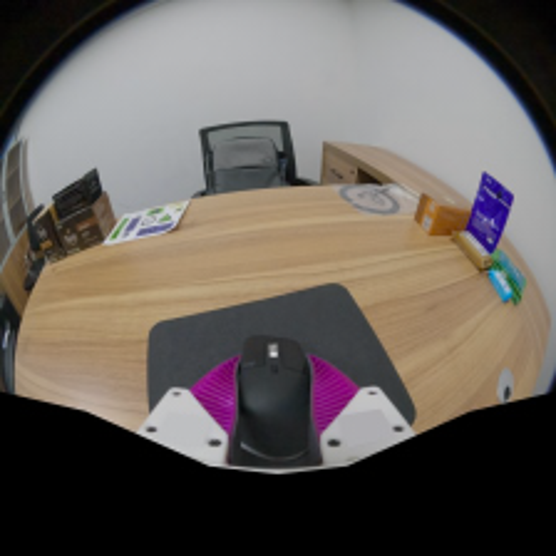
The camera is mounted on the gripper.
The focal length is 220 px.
I'd like the distance from the camera to the spot at (301, 179).
=> 96.6 centimetres
Which is the more faraway one, the spot at (294, 140) or the spot at (249, 264)?
=> the spot at (294, 140)
Give me the range from the camera to the spot at (112, 182).
=> 120.2 centimetres
Depth estimate for the spot at (393, 420), please.
=> 6.5 centimetres
distance from camera to the spot at (341, 274)?
=> 29.9 centimetres
